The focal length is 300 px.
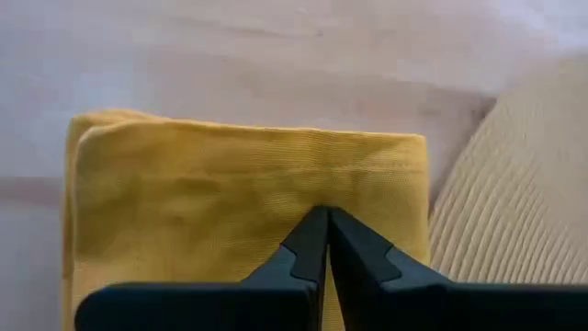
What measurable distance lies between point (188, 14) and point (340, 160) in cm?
7.0

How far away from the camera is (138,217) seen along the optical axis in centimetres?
8.9

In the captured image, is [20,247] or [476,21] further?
[476,21]

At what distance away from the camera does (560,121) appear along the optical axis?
14.7cm

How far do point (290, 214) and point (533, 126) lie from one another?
126mm

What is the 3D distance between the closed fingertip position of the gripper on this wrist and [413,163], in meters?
0.041

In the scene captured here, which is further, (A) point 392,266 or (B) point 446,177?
(B) point 446,177

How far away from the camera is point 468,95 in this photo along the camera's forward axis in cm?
12.9

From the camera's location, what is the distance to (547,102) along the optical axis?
144 millimetres

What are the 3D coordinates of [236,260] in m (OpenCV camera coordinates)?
(-0.019, 0.030, 0.097)

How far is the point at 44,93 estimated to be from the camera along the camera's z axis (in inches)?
3.27

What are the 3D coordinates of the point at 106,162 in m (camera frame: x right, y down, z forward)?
(-0.054, -0.002, 0.084)

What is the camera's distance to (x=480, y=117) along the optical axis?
131mm

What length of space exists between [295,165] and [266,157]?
0.033ft

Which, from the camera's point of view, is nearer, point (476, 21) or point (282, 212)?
point (282, 212)

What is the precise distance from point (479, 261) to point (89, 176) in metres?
0.153

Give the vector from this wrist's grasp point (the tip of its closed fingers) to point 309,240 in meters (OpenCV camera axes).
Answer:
(-0.007, -0.001, -0.033)

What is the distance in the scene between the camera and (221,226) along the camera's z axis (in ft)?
0.317

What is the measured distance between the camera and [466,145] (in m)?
0.128

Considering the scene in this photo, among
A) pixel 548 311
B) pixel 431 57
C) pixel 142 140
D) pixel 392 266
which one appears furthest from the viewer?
pixel 431 57

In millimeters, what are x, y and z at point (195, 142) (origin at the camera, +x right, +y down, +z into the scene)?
(-31, -8, 92)

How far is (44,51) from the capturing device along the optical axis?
0.274ft

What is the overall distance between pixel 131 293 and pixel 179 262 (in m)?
0.063

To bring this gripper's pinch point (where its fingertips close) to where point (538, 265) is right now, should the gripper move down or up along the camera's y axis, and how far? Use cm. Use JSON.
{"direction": "down", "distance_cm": 2.8}

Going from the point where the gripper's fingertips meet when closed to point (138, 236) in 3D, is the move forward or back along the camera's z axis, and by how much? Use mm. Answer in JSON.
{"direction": "back", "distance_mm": 20}

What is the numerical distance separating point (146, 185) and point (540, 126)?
173mm

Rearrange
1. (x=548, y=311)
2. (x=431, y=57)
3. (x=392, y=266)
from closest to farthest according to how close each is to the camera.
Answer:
(x=548, y=311) < (x=392, y=266) < (x=431, y=57)
